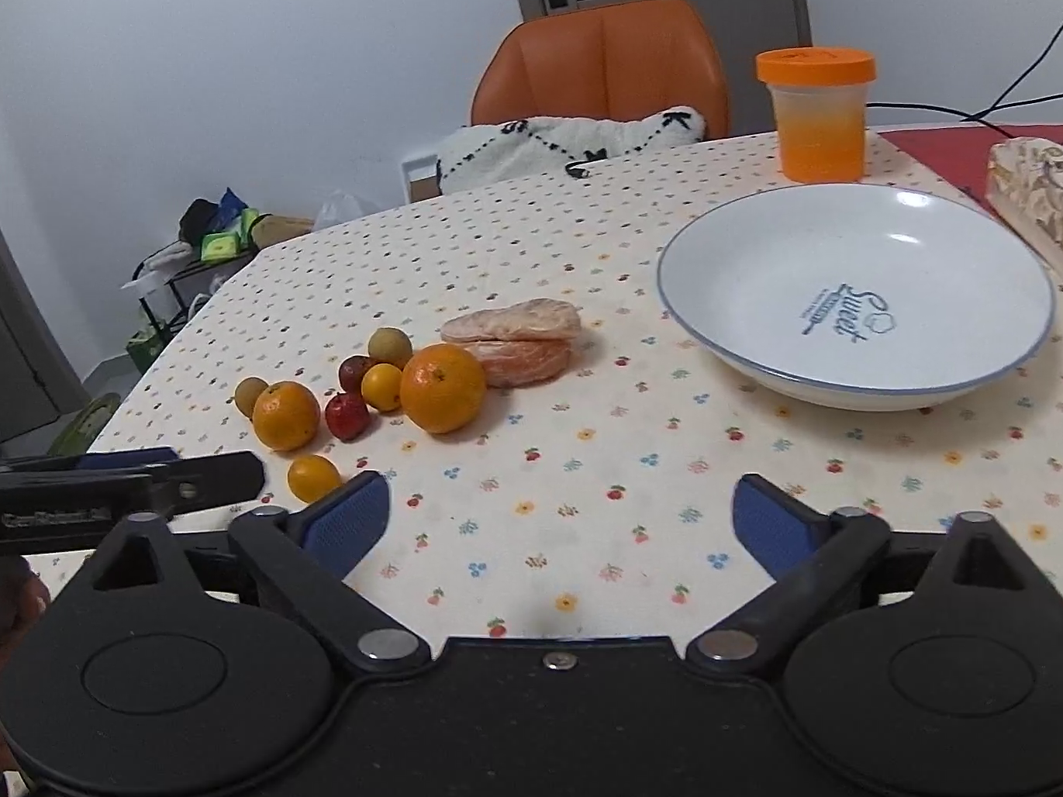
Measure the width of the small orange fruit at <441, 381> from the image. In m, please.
0.040 m
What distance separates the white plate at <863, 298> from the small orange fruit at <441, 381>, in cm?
21.9 cm
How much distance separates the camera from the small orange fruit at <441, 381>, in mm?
257 mm
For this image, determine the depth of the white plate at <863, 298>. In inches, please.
11.0 in
